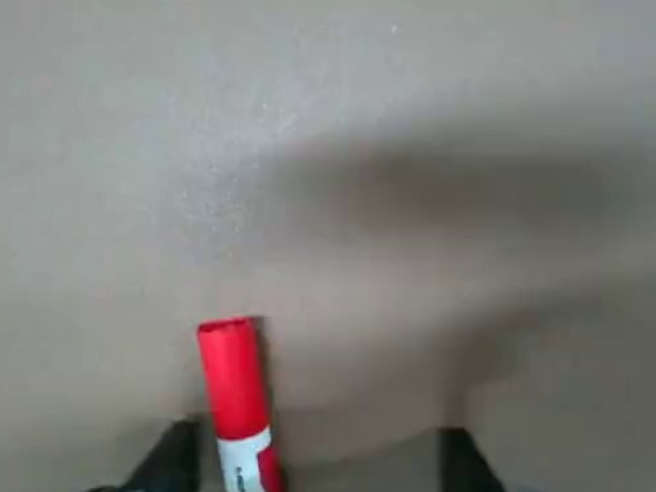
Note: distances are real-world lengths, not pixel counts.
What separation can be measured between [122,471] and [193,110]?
10.6 centimetres

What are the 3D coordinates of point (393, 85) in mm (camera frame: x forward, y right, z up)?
(127, 16, 39)

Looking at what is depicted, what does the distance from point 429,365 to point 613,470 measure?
57mm

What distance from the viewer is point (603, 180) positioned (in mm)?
123

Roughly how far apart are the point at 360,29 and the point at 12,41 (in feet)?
0.299

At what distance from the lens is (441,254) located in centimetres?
13.1

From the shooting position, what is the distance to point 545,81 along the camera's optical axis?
0.401 ft

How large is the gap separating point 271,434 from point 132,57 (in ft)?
0.353

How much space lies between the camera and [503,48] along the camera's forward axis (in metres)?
0.123

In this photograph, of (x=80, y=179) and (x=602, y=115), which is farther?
(x=80, y=179)

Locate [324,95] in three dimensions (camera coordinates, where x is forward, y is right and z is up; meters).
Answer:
(0.130, -0.001, 0.037)

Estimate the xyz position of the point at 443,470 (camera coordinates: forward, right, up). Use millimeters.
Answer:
(129, 30, -58)

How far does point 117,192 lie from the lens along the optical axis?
0.141 metres

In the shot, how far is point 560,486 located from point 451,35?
121mm

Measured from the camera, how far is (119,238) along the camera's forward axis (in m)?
0.142

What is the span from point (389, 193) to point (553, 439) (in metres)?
0.079

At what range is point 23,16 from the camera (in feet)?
0.454

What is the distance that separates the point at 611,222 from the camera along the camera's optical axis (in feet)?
0.406

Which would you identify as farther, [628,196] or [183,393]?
[183,393]

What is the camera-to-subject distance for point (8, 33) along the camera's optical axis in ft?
0.458
